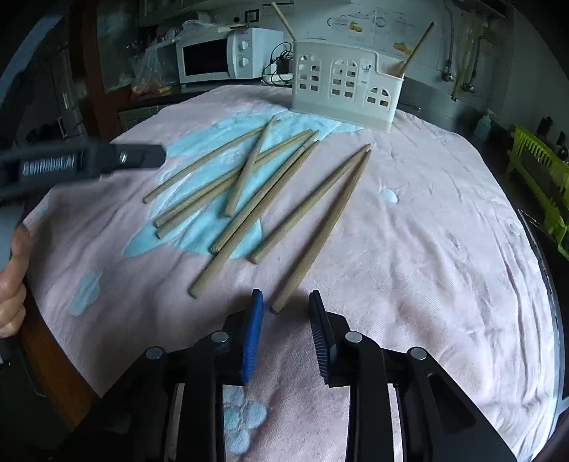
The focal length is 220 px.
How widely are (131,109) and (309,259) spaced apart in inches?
48.87

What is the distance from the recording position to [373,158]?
0.811ft

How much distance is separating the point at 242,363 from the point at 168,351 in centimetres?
6.8

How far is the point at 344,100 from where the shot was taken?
307mm

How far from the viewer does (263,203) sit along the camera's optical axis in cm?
17.9

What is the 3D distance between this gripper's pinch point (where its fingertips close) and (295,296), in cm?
0.7

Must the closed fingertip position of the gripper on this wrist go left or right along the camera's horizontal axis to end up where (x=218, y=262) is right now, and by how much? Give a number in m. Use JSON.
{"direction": "left", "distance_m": 0.044}

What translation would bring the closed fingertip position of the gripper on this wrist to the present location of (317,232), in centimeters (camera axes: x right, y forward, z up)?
(2.4, 3.4, 4.3)

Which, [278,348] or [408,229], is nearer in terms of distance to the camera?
[278,348]

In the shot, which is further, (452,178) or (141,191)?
(452,178)

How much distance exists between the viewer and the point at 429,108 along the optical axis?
757mm

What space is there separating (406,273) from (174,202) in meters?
0.206

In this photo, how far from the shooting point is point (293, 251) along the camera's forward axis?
0.152m

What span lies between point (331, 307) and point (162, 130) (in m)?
0.385

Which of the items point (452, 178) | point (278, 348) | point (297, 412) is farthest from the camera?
point (452, 178)

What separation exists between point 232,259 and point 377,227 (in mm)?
116

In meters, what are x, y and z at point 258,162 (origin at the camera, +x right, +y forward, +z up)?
(-0.027, 0.223, 0.085)

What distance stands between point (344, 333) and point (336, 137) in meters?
0.280

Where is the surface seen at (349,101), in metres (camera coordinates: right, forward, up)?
(0.111, 0.305, 0.238)

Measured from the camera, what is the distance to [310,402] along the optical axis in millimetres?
89

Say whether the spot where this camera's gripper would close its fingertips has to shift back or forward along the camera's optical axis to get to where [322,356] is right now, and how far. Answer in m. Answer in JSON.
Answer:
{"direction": "back", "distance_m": 0.055}

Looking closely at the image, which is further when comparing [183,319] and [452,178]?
[452,178]

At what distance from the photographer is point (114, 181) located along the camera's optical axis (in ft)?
0.693

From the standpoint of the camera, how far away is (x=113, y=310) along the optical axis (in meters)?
0.112

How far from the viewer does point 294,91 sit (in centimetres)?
33.4

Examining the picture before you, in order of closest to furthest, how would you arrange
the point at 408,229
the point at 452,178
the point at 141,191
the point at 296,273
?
the point at 296,273 → the point at 408,229 → the point at 141,191 → the point at 452,178

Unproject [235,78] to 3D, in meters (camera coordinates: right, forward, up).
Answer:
(-0.203, 0.714, 0.682)
